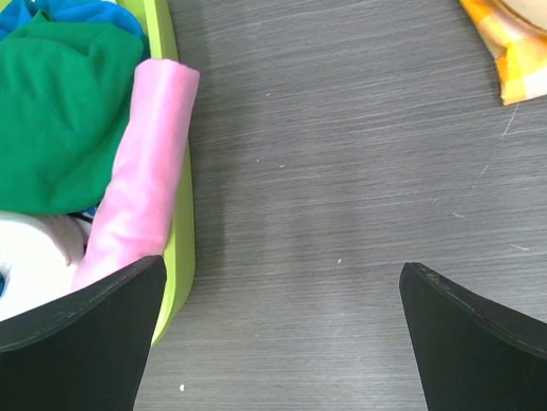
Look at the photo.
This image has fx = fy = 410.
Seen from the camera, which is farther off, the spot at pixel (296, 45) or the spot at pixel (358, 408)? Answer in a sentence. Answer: Between the spot at pixel (296, 45) and the spot at pixel (358, 408), the greater distance from the camera belongs to the spot at pixel (296, 45).
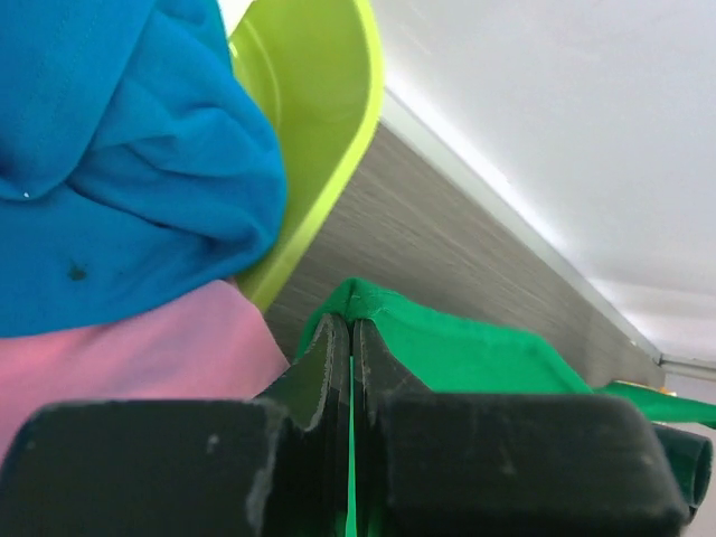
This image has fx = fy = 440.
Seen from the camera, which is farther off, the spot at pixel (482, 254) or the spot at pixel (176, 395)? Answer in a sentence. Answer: Between the spot at pixel (482, 254) and the spot at pixel (176, 395), the greater distance from the camera belongs to the spot at pixel (482, 254).
